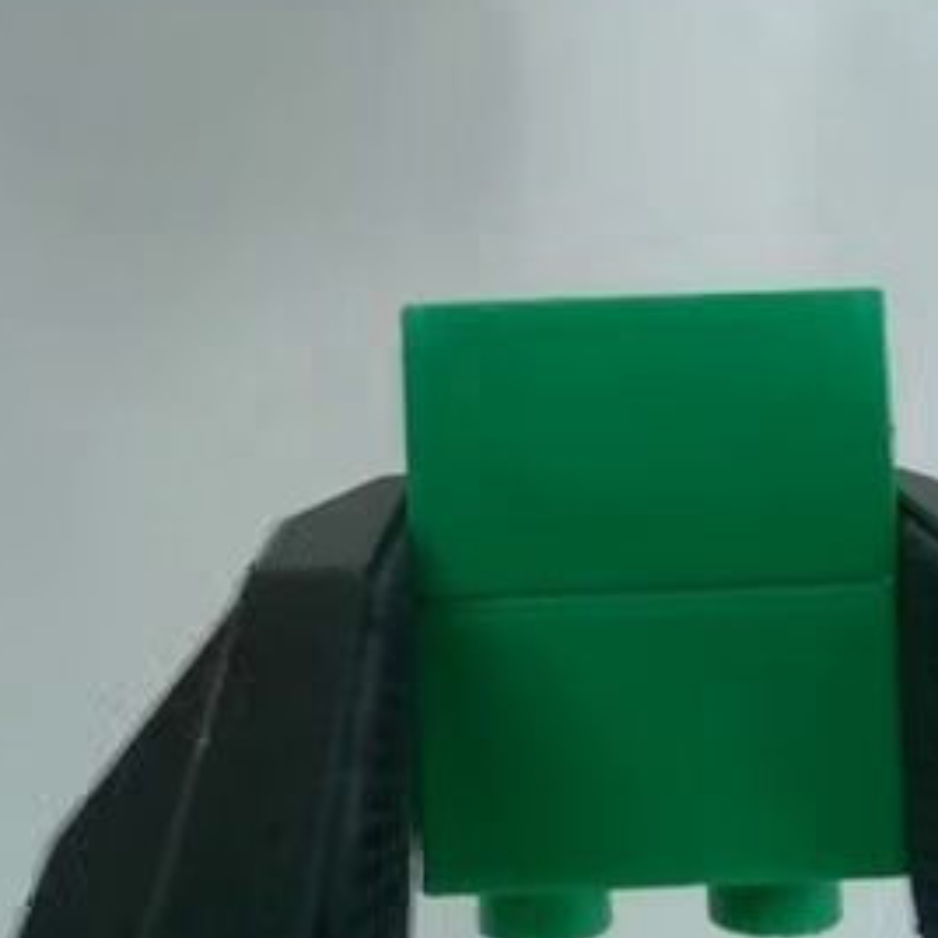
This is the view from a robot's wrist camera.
### I'd like to know the width of the green block at <603, 446>. In centimeters, please.
1.8 centimeters

